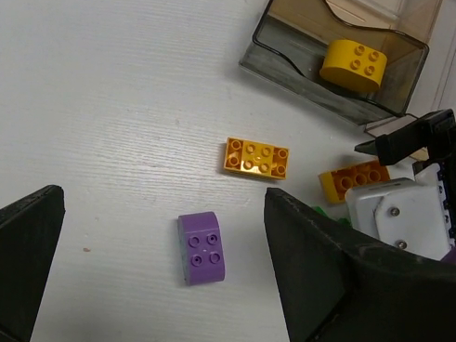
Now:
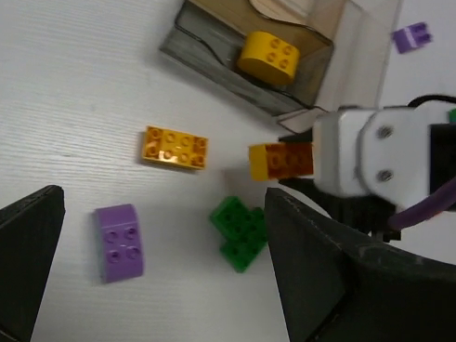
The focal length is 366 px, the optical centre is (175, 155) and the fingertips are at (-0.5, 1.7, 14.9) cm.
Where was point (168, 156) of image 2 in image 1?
[249, 166]
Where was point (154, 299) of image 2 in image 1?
[235, 304]
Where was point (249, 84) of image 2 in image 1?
[331, 93]
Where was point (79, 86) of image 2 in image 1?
[165, 103]
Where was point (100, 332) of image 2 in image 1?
[182, 331]
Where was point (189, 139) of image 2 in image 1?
[270, 150]
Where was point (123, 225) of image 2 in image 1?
[205, 231]
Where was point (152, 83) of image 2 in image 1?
[234, 96]
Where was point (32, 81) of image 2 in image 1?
[123, 99]
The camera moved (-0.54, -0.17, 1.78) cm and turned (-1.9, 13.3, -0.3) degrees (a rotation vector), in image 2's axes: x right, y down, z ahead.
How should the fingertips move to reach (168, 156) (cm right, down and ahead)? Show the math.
Match in image 1: (249, 166)
Lens distortion: small
Corrected for the turn = (249, 166) rotated by (1.9, -13.3, 0.3) degrees = (163, 154)
Disparity in x = 163 - 168 = -5 px, too small to triangulate
Depth by eye ~ 34.3 cm
Right of the camera = (x - centre x) * depth / focal length = (168 - 175) * 34.3 / 366 = -0.7 cm
Down from the camera = (y - centre y) * depth / focal length = (156 - 155) * 34.3 / 366 = 0.1 cm
Offset = (right, down, depth) - fingertips = (-0.7, 0.1, 34.3) - (-0.5, 1.7, 14.9) = (-0.2, -1.6, 19.4) cm
Between the fingers? no
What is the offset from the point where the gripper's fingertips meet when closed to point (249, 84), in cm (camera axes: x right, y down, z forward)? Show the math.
Match in image 1: (331, 93)
Lens distortion: small, but the point shifts too little to triangulate reliably
Depth by eye ~ 36.3 cm
Right of the camera = (x - centre x) * depth / focal length = (249 - 175) * 36.3 / 366 = 7.3 cm
Down from the camera = (y - centre y) * depth / focal length = (84 - 155) * 36.3 / 366 = -7.0 cm
Offset = (right, down, depth) - fingertips = (7.3, -7.0, 36.3) - (-0.5, 1.7, 14.9) = (7.8, -8.7, 21.4) cm
Between the fingers? no
